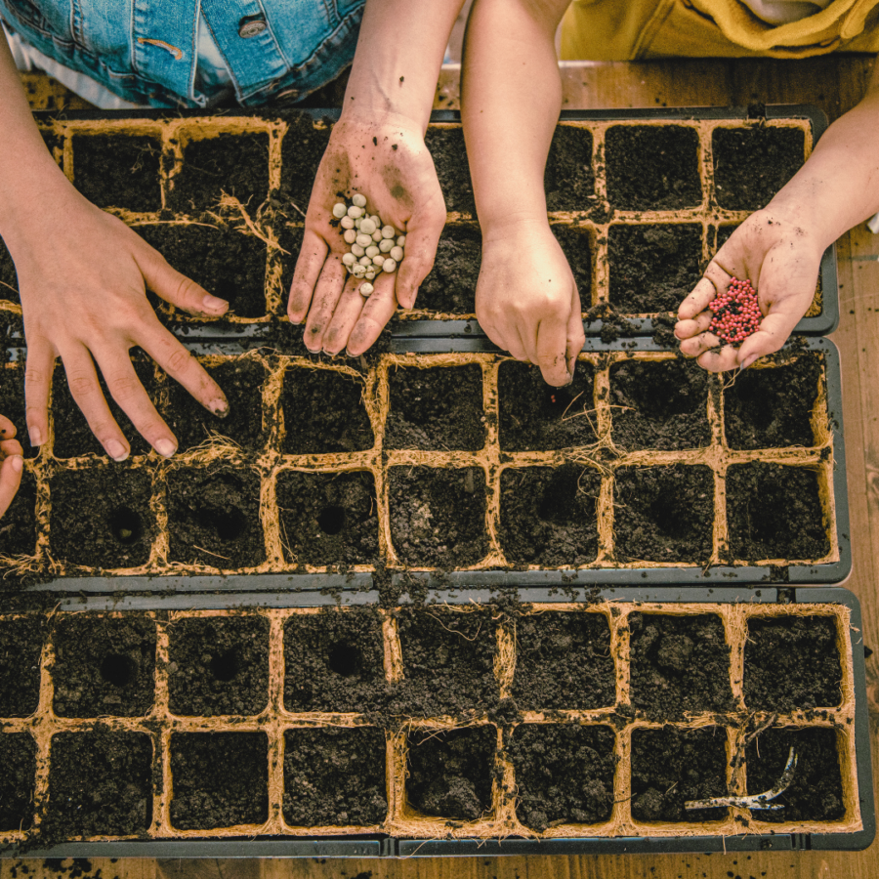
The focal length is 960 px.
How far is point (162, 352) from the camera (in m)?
0.443
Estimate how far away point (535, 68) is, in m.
0.440
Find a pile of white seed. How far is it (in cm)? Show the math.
Pixel: (367, 242)
Endpoints: (351, 199), (373, 288)
Apparent span = sqrt((373 - 351)^2 + (288 - 199)^2) = 92 px
Real span: about 4.2 cm
Distance = focal length * real span / apparent span = 960 * 4.2 / 92 = 43.8 cm
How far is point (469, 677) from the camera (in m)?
0.455
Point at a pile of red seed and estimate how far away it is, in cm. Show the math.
Pixel: (735, 313)
Endpoints: (728, 344), (745, 279)
Apparent span = sqrt((745 - 728)^2 + (344 - 279)^2) = 67 px
Real span: about 3.0 cm
Distance = focal length * real span / apparent span = 960 * 3.0 / 67 = 43.0 cm
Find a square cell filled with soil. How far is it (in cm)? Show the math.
Pixel: (679, 665)
Endpoints: (647, 613), (708, 710)
Apparent span = sqrt((708 - 647)^2 + (710 - 613)^2) = 115 px
Real span: about 5.4 cm
Distance = focal length * real span / apparent span = 960 * 5.4 / 115 = 45.1 cm
